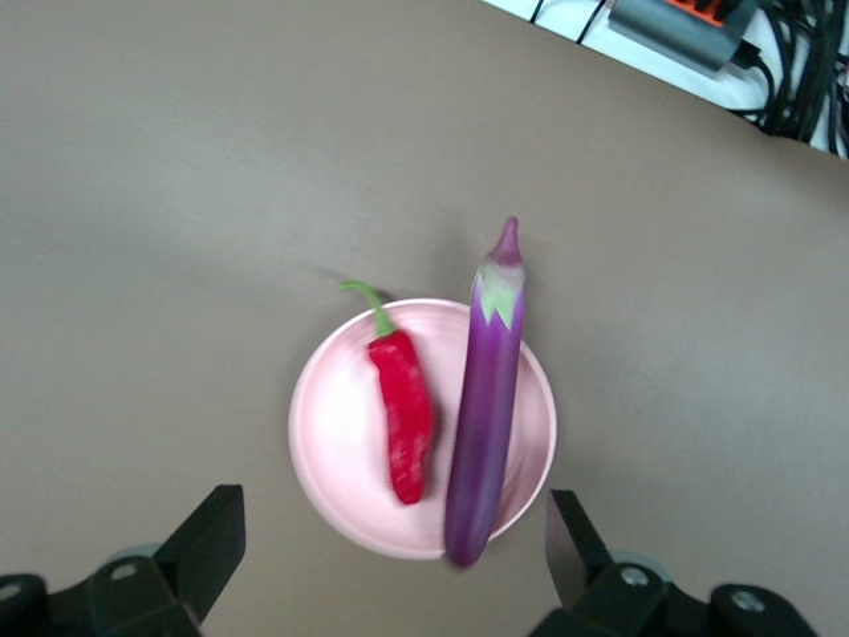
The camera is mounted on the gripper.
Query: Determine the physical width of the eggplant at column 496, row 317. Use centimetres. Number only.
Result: 3.5
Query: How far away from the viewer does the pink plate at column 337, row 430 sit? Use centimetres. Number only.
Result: 40.1
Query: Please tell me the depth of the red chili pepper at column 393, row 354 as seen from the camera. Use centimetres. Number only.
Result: 36.1
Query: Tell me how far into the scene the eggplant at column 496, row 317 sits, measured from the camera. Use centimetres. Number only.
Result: 33.1
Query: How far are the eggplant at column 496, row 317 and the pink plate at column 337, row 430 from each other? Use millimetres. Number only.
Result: 160
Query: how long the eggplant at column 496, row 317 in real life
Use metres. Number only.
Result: 0.243
